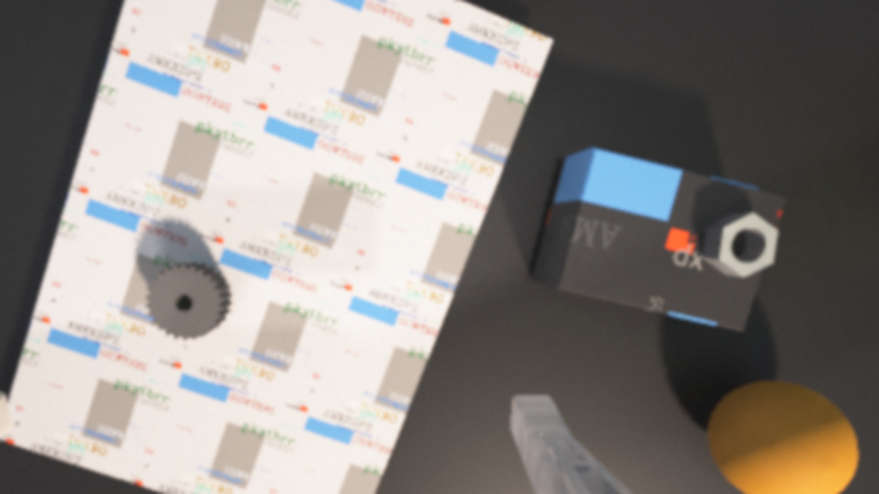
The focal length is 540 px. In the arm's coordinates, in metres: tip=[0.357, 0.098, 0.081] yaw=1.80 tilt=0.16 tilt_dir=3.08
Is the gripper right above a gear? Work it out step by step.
Gear: at (176, 303)
Where the gripper would land: (317, 320)
Gap right in the image ≈ -0.051 m
Gap up in the image ≈ 0.009 m
Image right, in the arm's axes = (cos(yaw), sin(yaw)) = (cos(1.80), sin(1.80)) = (-0.227, 0.974)
Image up, in the arm's axes = (-sin(yaw), cos(yaw)) = (-0.974, -0.227)
Move = gap right * image right + gap up * image up = -0.051 * (-0.227, 0.974) + 0.009 * (-0.974, -0.227) = (0.003, -0.052) m
Goal = tip + move = (0.357, 0.098) + (0.003, -0.052) = (0.360, 0.046) m
Distance to move = sqrt(0.003^2 + (-0.052)^2) = 0.052 m
Lined up (within 0.02 m)? 0.052 >= 0.02, so no
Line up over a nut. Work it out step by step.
Nut: at (752, 251)
Where the gripper would land: (317, 320)
Gap right in the image ≈ 0.158 m
Gap up in the image ≈ 0.030 m
Image right, in the arm's axes = (cos(yaw), sin(yaw)) = (cos(1.80), sin(1.80)) = (-0.227, 0.974)
Image up, in the arm's axes = (-sin(yaw), cos(yaw)) = (-0.974, -0.227)
Move = gap right * image right + gap up * image up = 0.158 * (-0.227, 0.974) + 0.030 * (-0.974, -0.227) = (-0.065, 0.147) m
Goal = tip + move = (0.357, 0.098) + (-0.065, 0.147) = (0.292, 0.245) m
Distance to move = sqrt((-0.065)^2 + 0.147^2) = 0.161 m
Lined up already (within 0.02 m)? 0.161 >= 0.02, so no
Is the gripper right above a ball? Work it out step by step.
Ball: at (783, 444)
Where the gripper would land: (317, 320)
Gap right in the image ≈ 0.172 m
Gap up in the image ≈ -0.040 m
Image right, in the arm's axes = (cos(yaw), sin(yaw)) = (cos(1.80), sin(1.80)) = (-0.227, 0.974)
Image up, in the arm's axes = (-sin(yaw), cos(yaw)) = (-0.974, -0.227)
Move = gap right * image right + gap up * image up = 0.172 * (-0.227, 0.974) + (-0.040) * (-0.974, -0.227) = (0.000, 0.177) m
Goal = tip + move = (0.357, 0.098) + (0.000, 0.177) = (0.357, 0.275) m
Distance to move = sqrt(0.000^2 + 0.177^2) = 0.177 m
Lined up (within 0.02 m)? 0.177 >= 0.02, so no
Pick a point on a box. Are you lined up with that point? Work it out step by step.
Box: at (648, 236)
Where the gripper would land: (317, 320)
Gap right in the image ≈ 0.122 m
Gap up in the image ≈ 0.034 m
Image right, in the arm's axes = (cos(yaw), sin(yaw)) = (cos(1.80), sin(1.80)) = (-0.227, 0.974)
Image up, in the arm's axes = (-sin(yaw), cos(yaw)) = (-0.974, -0.227)
Move = gap right * image right + gap up * image up = 0.122 * (-0.227, 0.974) + 0.034 * (-0.974, -0.227) = (-0.061, 0.111) m
Goal = tip + move = (0.357, 0.098) + (-0.061, 0.111) = (0.296, 0.209) m
Distance to move = sqrt((-0.061)^2 + 0.111^2) = 0.127 m
Lined up (within 0.02 m)? 0.127 >= 0.02, so no
